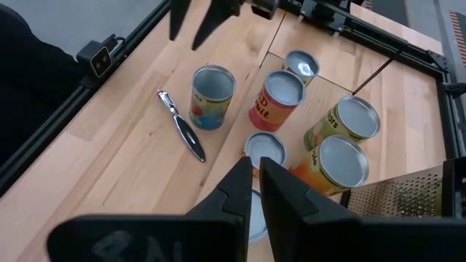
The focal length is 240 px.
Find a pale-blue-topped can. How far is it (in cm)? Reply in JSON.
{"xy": [214, 83], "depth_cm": 35.7}
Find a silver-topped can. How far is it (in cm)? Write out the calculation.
Pixel: (300, 64)
Endpoints: (287, 54), (315, 75)
Size in pixels = √((315 − 287)² + (75 − 54)²) = 35 px
Actual size ≈ 6.1 cm
Depth = focal length × actual size ÷ size in pixels = 240 × 6.1 ÷ 35 = 41.8 cm
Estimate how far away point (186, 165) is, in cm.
39.0
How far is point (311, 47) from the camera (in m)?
0.60
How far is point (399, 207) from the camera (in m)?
0.31
